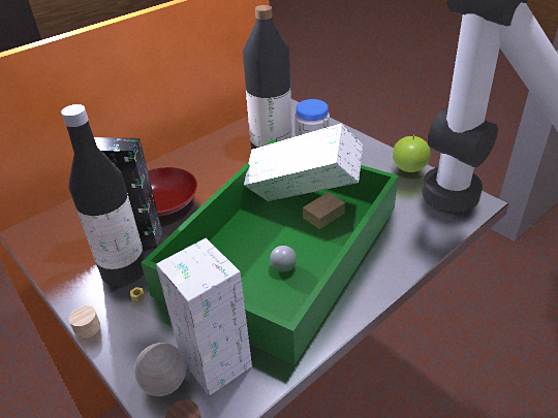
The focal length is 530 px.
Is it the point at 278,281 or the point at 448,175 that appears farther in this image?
the point at 448,175

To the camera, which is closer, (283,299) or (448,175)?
(283,299)

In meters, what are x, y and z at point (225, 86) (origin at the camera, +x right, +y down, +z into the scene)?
(-0.127, -0.295, 1.267)

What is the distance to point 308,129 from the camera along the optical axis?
1019 mm

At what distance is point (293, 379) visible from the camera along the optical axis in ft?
2.36

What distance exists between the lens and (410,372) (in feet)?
5.19

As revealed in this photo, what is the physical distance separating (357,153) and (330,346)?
32.4 cm

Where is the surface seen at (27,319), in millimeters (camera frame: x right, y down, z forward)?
(-843, 370, 1793)

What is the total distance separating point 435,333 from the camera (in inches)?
66.15

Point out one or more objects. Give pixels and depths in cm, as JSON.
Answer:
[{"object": "bottle", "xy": [102, 204], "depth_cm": 75.6}, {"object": "ball", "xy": [283, 258], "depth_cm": 83.8}, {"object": "cylinder", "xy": [84, 321], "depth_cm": 77.3}]

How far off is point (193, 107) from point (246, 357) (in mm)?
692

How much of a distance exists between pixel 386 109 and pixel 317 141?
6.528ft

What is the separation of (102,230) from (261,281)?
0.840 ft

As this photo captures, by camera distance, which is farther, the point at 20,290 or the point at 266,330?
the point at 20,290

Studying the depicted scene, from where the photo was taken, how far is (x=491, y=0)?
719mm

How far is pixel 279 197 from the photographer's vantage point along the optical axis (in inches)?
38.78

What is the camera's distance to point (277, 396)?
0.70 meters

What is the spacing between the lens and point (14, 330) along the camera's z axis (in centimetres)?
175.9
